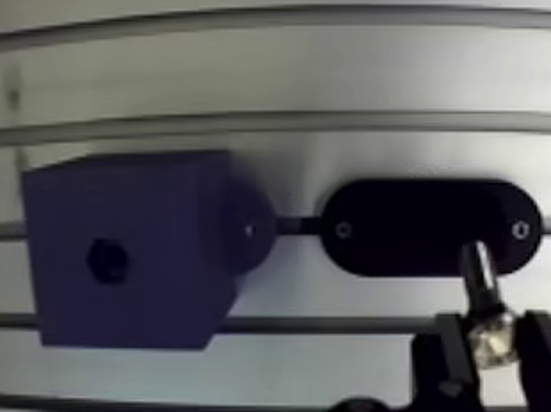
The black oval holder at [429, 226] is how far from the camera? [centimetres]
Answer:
About 31.3 centimetres
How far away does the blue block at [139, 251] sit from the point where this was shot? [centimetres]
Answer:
About 25.6 centimetres
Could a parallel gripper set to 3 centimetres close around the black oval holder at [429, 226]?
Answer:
No
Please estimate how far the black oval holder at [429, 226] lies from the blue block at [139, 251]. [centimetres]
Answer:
About 13.1 centimetres
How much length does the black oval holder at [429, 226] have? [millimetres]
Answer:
About 117 millimetres
